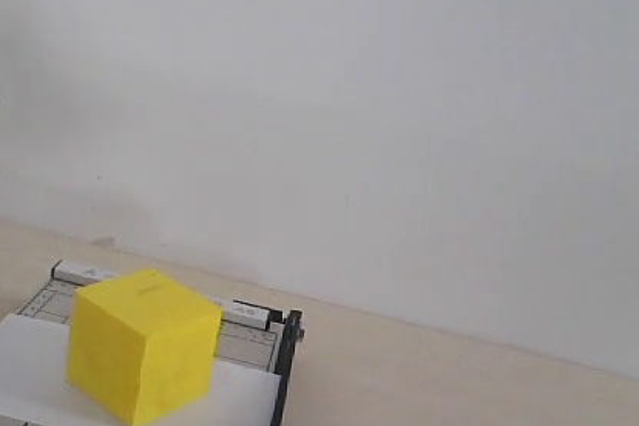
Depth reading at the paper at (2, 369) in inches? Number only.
18

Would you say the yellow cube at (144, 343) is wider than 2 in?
Yep.

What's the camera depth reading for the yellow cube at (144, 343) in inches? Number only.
16

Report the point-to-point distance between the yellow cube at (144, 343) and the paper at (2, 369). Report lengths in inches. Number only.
4

